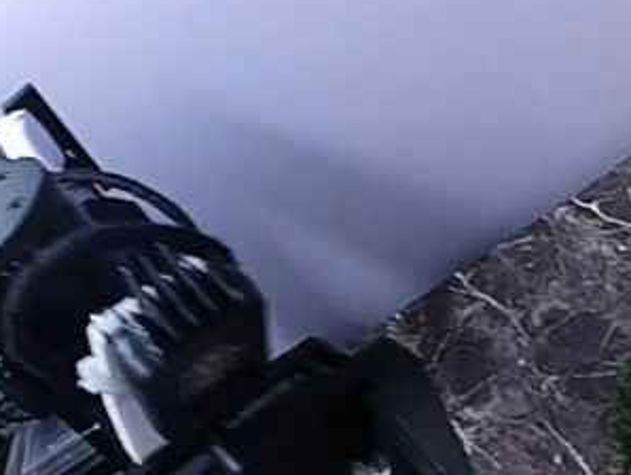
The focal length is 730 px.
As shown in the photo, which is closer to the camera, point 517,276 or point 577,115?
point 517,276

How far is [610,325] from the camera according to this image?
2.049 ft

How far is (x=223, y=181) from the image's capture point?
0.789 m

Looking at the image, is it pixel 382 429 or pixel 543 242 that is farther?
pixel 543 242

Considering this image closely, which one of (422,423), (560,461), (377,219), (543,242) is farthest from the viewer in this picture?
(377,219)

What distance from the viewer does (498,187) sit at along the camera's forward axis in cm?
84.4

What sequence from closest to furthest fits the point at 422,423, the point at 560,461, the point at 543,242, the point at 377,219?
the point at 422,423, the point at 560,461, the point at 543,242, the point at 377,219

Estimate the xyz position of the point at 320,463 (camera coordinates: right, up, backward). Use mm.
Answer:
(2, -74, -231)

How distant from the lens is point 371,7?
739 millimetres

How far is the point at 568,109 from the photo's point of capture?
2.684ft

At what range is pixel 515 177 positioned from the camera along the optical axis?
844mm

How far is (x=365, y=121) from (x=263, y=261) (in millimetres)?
198

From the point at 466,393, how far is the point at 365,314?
0.238 meters

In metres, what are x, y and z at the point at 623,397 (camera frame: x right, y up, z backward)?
(0.141, -0.072, -0.305)

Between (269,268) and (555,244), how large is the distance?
32.5 centimetres

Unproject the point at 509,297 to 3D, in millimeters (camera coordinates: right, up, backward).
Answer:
(202, -62, -736)

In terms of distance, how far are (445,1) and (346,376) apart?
2.024 ft

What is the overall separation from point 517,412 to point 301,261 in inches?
12.91

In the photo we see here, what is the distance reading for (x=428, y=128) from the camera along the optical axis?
2.634ft

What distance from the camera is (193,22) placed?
717 mm

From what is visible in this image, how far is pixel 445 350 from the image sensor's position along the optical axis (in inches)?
28.80

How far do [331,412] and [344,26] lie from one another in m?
0.590

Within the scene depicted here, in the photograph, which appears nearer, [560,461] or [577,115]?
[560,461]
